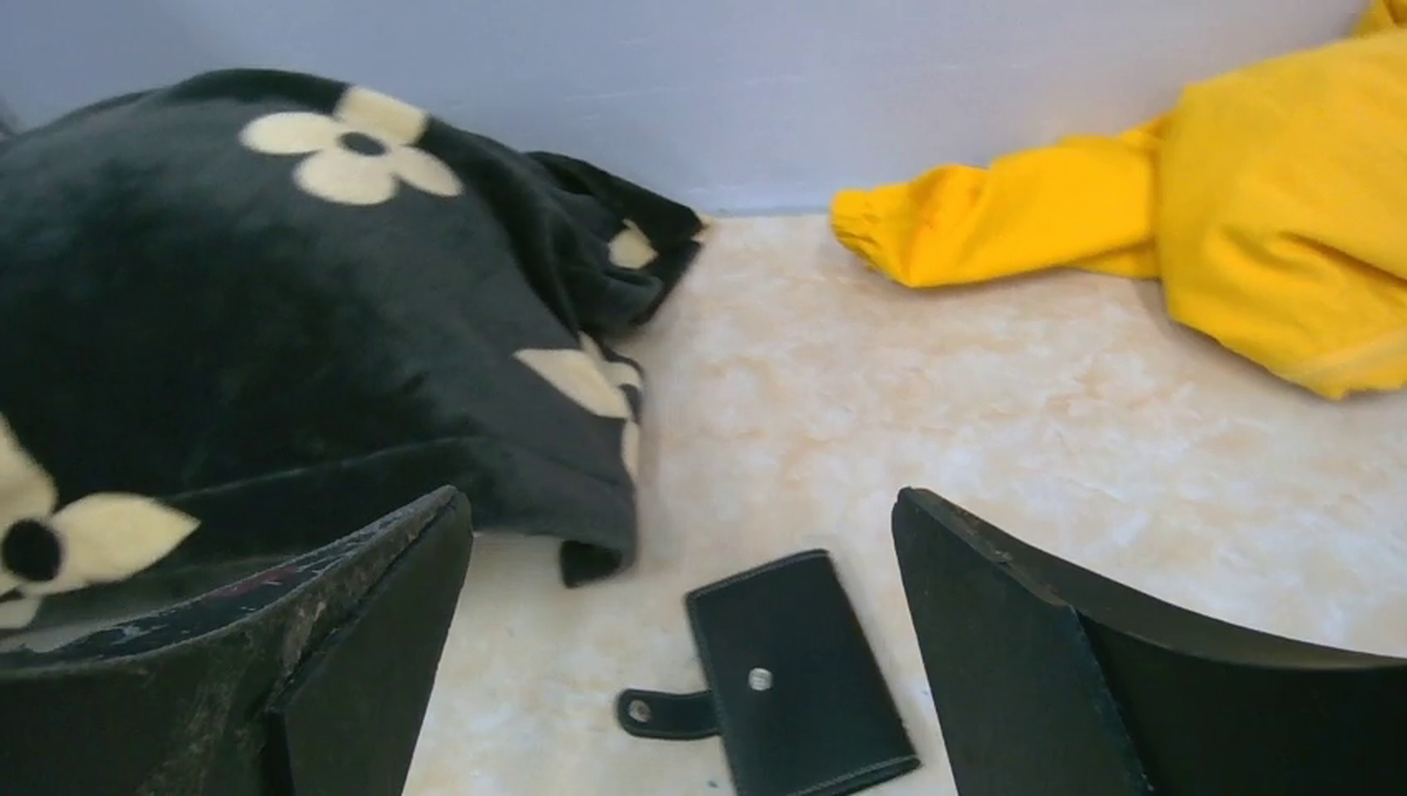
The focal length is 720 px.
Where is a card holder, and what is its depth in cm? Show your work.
Position in the image: (798, 708)
Edge pixels: (657, 739), (871, 653)
Span in pixels = sqrt((871 - 657)**2 + (739 - 653)**2) = 231 px
Physical span ~ 10.3 cm
Distance from the camera = focal length * physical span / span in pixels = 720 * 10.3 / 231 = 32.1 cm
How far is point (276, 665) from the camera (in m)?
0.08
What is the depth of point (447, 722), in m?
0.35
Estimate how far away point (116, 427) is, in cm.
30.3
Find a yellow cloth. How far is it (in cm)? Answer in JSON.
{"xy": [1253, 181], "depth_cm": 37.2}
